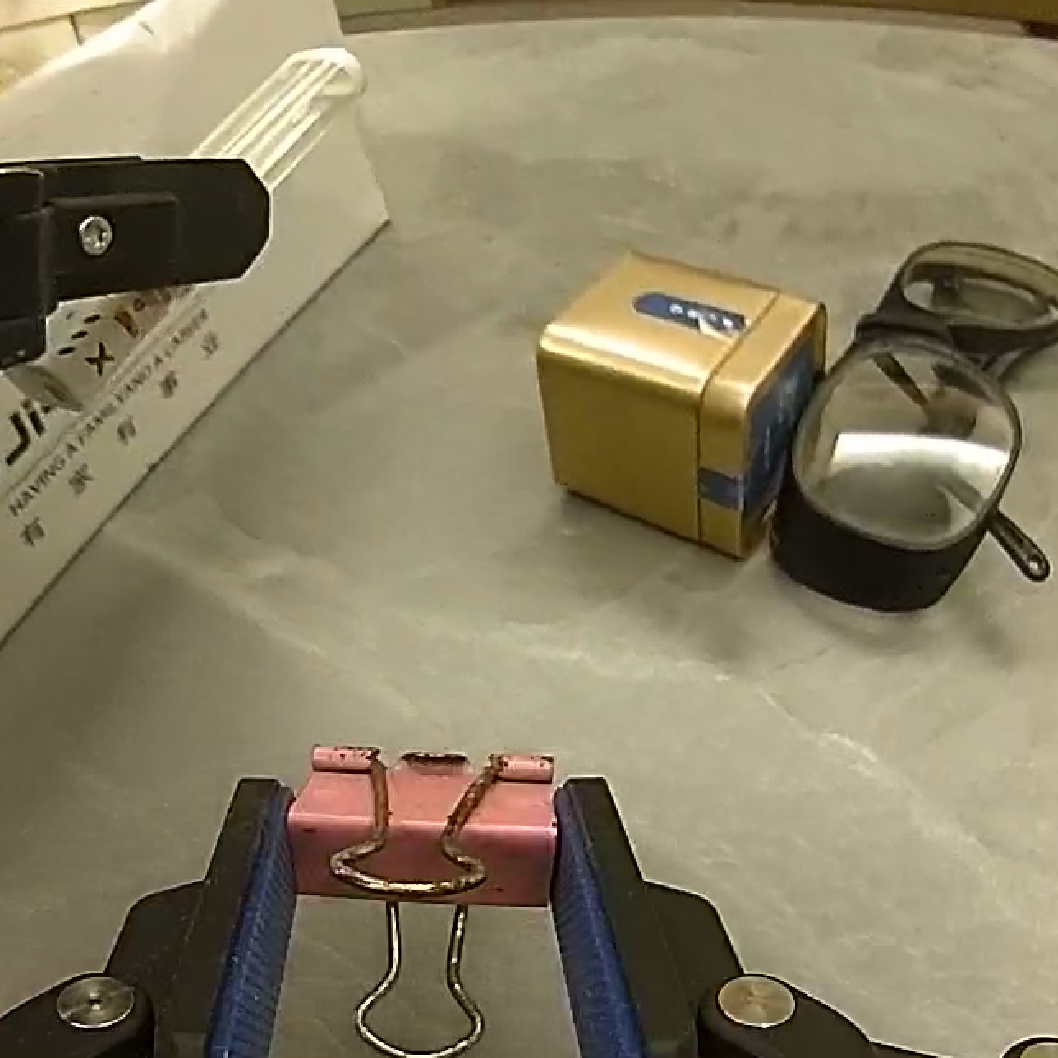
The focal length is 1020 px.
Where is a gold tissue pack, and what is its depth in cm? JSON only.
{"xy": [676, 375], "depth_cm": 20.2}
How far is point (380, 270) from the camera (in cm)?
35.1
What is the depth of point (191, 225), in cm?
13.7
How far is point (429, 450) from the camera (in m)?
0.28
